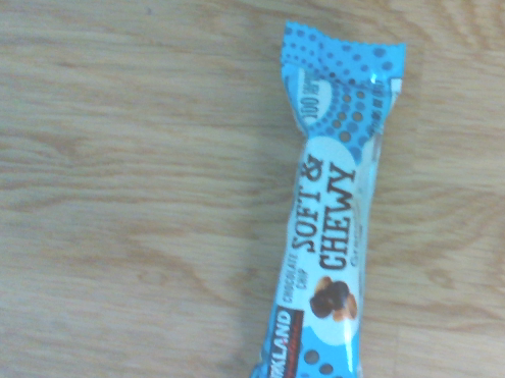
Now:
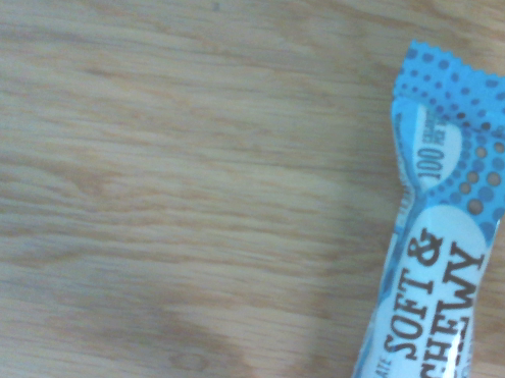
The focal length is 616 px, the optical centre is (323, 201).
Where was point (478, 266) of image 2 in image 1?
[352, 179]
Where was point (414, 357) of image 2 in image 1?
[313, 250]
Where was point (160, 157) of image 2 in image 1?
[117, 125]
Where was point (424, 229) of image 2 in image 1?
[309, 155]
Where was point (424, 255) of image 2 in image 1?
[312, 173]
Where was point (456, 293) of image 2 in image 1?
[337, 200]
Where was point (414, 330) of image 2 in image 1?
[311, 230]
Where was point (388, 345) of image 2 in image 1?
[294, 244]
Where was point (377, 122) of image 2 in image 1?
[281, 89]
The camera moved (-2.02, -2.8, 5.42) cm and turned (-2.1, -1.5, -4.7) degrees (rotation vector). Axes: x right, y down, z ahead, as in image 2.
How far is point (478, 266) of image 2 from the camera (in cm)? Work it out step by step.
Same point in image 1: (352, 179)
Lens distortion: small
Corrected for the turn = (352, 179) rotated by (2.1, 1.5, 4.7) degrees = (371, 159)
Parallax in x = 371 - 478 = -107 px
Pixels from centre = 371 - 323 = 48 px
Depth = (focal length * move right - pixels from centre * move ahead) / parallax = (616 * (-2.02) - 48 * 5.42) / (-107) = (-1244.32 - 260.16) / (-107) = -1504.48 / (-107) = 14.1 cm
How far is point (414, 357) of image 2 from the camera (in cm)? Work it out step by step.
Same point in image 1: (313, 250)
Lens distortion: small
Corrected for the turn = (313, 250) rotated by (2.1, 1.5, 4.7) degrees = (326, 227)
Parallax in y = 227 - 357 = -130 px
Pixels from centre = 227 - 201 = 26 px
Depth = (focal length * move down - pixels from centre * move ahead) / parallax = (616 * (-2.8) - 26 * 5.42) / (-130) = (-1724.8 - 140.92) / (-130) = -1865.72 / (-130) = 14.4 cm
